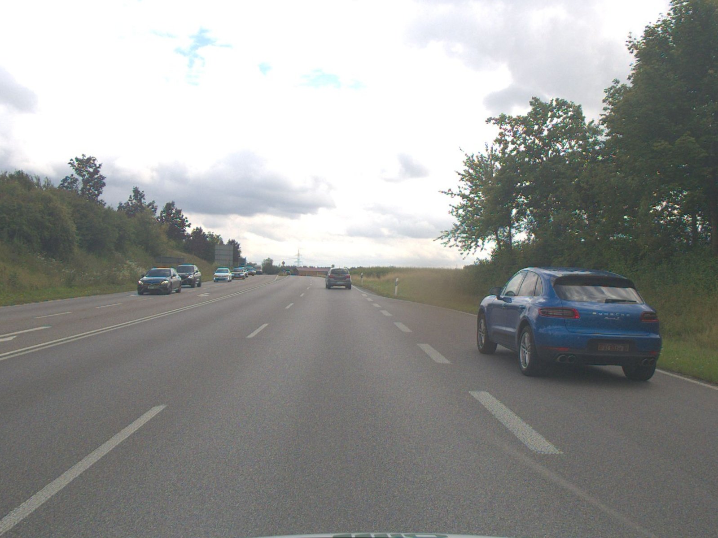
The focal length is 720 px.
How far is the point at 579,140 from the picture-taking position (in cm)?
3345

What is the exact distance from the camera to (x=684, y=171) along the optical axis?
23.1m

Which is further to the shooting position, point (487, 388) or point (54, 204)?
point (54, 204)

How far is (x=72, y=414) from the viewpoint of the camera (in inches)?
292

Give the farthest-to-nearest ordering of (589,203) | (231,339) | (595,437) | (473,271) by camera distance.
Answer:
1. (473,271)
2. (589,203)
3. (231,339)
4. (595,437)

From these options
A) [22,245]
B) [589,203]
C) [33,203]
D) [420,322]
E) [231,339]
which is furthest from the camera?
[33,203]

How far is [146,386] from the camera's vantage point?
30.5 ft

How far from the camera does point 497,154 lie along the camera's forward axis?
41795 millimetres

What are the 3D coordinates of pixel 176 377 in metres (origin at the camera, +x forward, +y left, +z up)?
(9.91, 2.50, -1.42)

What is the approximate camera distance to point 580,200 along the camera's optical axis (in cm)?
3197

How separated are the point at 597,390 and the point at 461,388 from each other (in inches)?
72.0

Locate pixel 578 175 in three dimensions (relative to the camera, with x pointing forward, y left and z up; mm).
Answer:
(33939, -10260, 4155)

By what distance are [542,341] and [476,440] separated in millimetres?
4186

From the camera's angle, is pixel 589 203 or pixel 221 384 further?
pixel 589 203

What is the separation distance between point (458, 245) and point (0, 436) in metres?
37.8

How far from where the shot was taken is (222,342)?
48.5 feet

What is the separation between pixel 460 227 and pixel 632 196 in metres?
13.2

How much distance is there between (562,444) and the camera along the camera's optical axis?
6391 mm

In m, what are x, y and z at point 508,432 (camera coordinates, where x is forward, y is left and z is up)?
(6.88, -1.42, -1.48)

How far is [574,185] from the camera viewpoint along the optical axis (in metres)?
32.7

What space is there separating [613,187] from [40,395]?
26.1 metres

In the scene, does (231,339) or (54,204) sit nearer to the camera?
(231,339)

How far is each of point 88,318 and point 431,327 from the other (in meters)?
10.6
